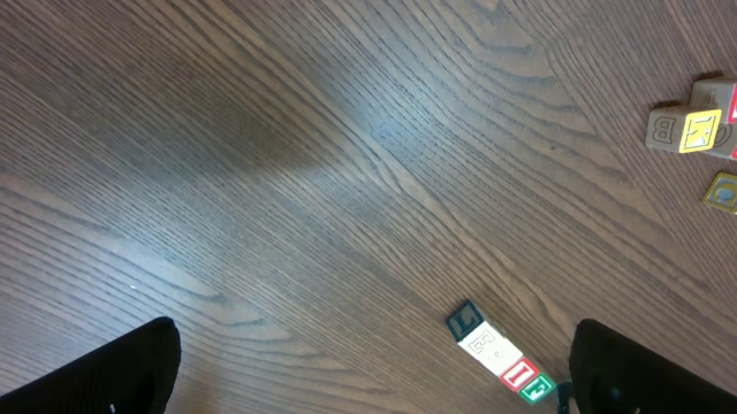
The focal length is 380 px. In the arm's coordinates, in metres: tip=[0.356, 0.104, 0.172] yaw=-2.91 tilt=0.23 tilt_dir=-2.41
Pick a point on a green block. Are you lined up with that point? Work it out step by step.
Green block: pixel (541, 385)
Spot straight below the gripper: (317, 169)
Error right in the picture ≈ 0.194 m
Error up in the picture ≈ -0.204 m
Picture right, in the arm's axes = (cos(yaw), sin(yaw)) = (cos(-2.91), sin(-2.91)) = (-0.973, -0.230)
Picture up, in the arm's axes = (-sin(yaw), cos(yaw)) = (0.230, -0.973)
Move = error right · picture right + error up · picture up = 0.194 · (-0.973, -0.230) + (-0.204) · (0.230, -0.973) = (-0.236, 0.154) m
New position = tip + move = (0.356, 0.104) + (-0.236, 0.154) = (0.120, 0.258) m
Length of the move = √((-0.236)² + 0.154²) = 0.282 m
Lined up (within 0.02 m)? 0.282 ≥ 0.02, so no
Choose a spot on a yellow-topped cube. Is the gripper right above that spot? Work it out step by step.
Yellow-topped cube: pixel (682, 125)
Spot straight below the gripper: (317, 169)
Error right in the picture ≈ 0.262 m
Error up in the picture ≈ 0.032 m
Picture right, in the arm's axes = (cos(yaw), sin(yaw)) = (cos(-2.91), sin(-2.91)) = (-0.973, -0.230)
Picture up, in the arm's axes = (-sin(yaw), cos(yaw)) = (0.230, -0.973)
Move = error right · picture right + error up · picture up = 0.262 · (-0.973, -0.230) + 0.032 · (0.230, -0.973) = (-0.248, -0.091) m
New position = tip + move = (0.356, 0.104) + (-0.248, -0.091) = (0.108, 0.013) m
Length of the move = √((-0.248)² + (-0.091)²) = 0.264 m
Lined up (within 0.02 m)? 0.264 ≥ 0.02, so no
